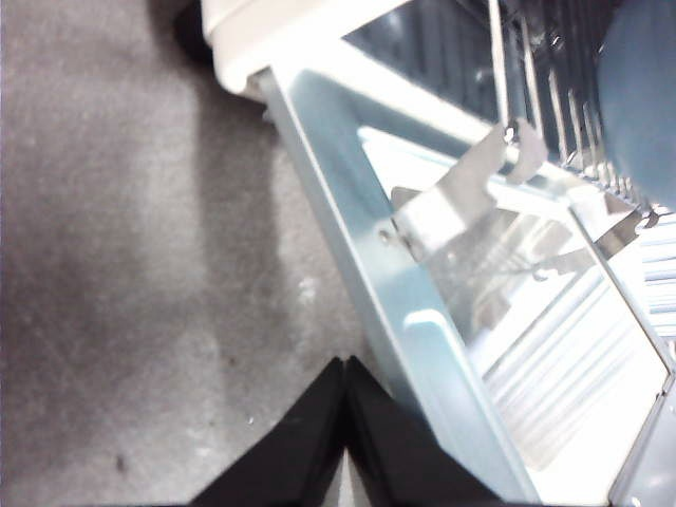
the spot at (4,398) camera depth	0.112 metres
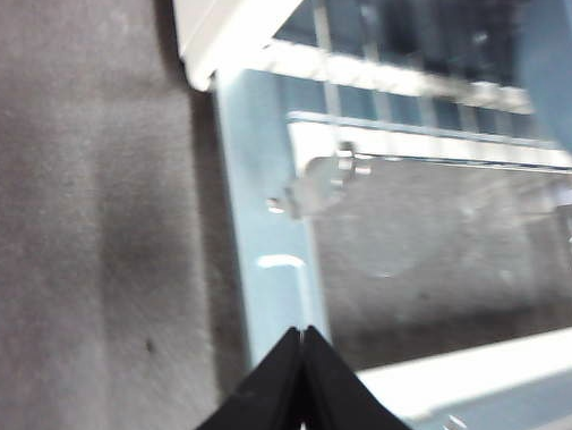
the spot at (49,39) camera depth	0.216 metres
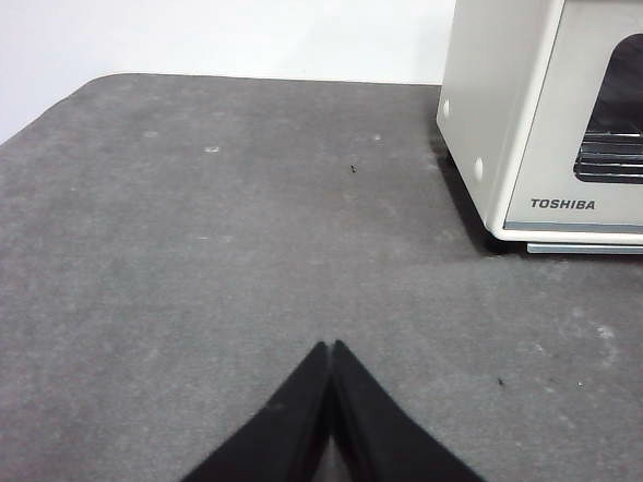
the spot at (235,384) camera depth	0.261 metres
